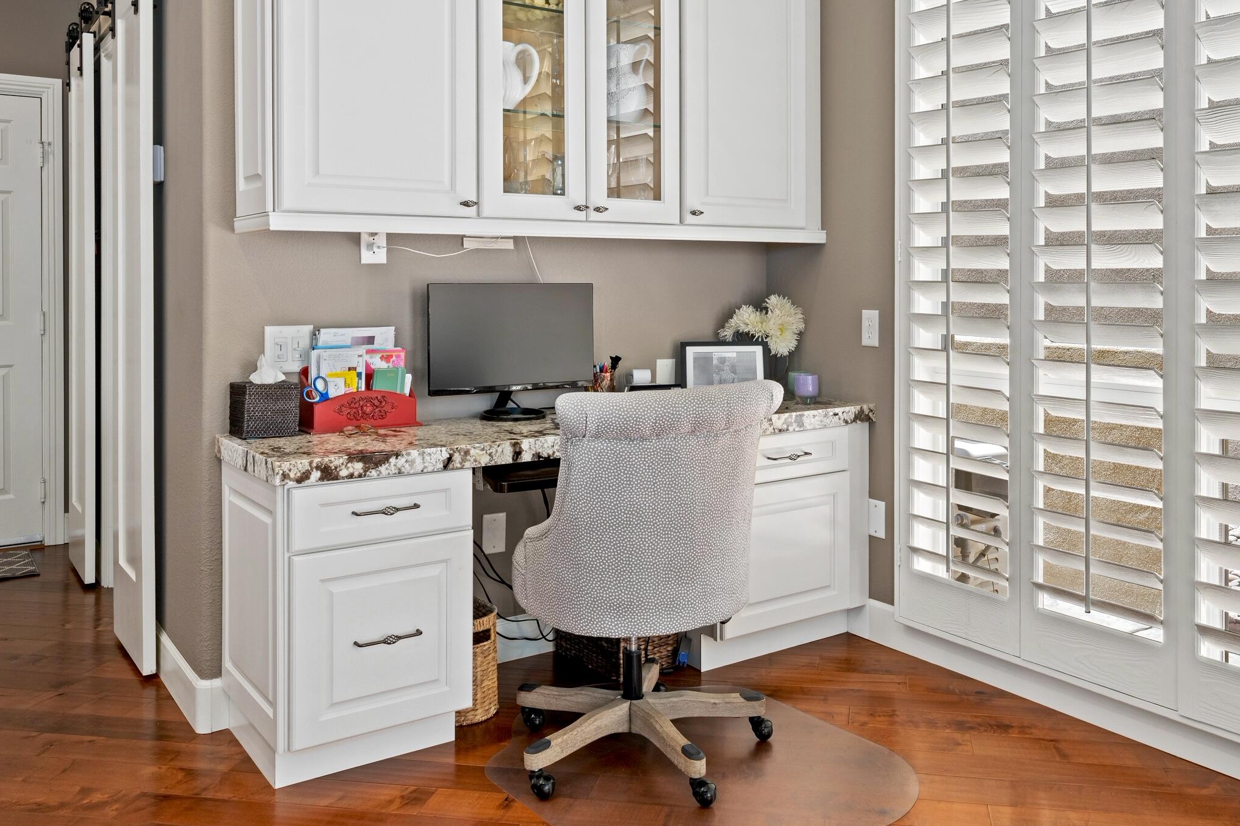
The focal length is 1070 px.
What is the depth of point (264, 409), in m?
2.806
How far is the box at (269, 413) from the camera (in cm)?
287.3
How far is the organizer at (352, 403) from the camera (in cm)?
303.3
